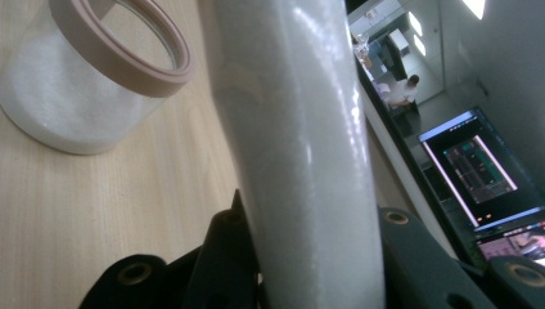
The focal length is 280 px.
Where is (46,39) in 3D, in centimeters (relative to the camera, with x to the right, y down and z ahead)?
(-11.5, -5.9, 14.2)

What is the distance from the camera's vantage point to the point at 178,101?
312 mm

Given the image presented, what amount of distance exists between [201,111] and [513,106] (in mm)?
3302

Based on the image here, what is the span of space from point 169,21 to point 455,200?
279.6 cm

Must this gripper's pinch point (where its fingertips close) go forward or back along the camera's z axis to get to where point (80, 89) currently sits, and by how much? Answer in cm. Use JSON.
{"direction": "forward", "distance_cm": 4.1}

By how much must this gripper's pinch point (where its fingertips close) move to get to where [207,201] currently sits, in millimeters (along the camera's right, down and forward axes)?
(-72, 39, 160)

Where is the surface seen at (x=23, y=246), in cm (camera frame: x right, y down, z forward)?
(-12.8, 4.8, 14.4)

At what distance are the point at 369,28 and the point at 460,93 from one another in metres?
1.171

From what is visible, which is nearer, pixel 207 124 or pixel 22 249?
pixel 22 249

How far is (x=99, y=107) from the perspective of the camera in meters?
0.164

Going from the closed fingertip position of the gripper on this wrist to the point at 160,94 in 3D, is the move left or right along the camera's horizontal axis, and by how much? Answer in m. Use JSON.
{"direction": "left", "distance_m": 0.075}

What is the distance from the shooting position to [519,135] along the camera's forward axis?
2.434 metres

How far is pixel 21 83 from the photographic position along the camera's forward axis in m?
0.156

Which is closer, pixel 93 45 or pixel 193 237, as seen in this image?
pixel 93 45

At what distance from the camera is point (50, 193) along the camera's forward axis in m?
0.165

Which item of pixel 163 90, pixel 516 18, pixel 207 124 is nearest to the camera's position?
pixel 163 90

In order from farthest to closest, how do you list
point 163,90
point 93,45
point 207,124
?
1. point 207,124
2. point 163,90
3. point 93,45

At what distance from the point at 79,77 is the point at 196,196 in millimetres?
144

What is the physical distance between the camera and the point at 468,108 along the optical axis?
2.794m

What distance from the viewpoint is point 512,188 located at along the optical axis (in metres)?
2.210

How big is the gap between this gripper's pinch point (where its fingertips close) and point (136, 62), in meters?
0.098

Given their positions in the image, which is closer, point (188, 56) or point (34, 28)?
point (34, 28)

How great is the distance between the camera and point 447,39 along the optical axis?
9.438 ft

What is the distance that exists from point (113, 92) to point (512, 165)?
2.992 meters

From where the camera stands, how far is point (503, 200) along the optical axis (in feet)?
7.225

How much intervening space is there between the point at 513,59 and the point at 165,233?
3269mm

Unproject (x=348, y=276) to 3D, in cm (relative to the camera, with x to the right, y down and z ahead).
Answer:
(1.6, 2.6, 5.9)
